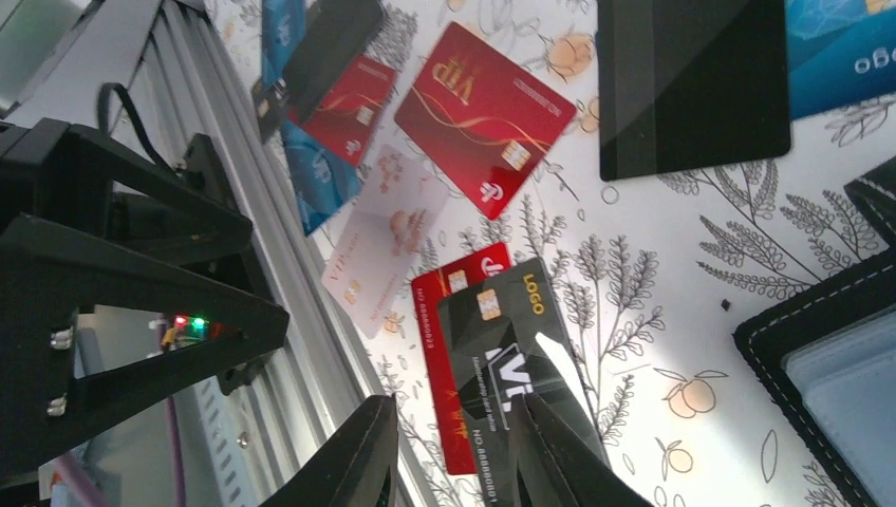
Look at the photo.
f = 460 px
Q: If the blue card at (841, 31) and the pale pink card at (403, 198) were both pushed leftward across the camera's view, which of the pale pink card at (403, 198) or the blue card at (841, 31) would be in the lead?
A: The pale pink card.
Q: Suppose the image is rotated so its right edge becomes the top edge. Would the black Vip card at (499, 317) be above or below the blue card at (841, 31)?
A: Below.
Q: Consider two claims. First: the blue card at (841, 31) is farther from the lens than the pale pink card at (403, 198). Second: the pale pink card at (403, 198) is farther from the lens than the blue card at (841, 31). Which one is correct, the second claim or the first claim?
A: The second claim.
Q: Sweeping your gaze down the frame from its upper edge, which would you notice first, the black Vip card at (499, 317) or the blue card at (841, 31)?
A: The blue card.
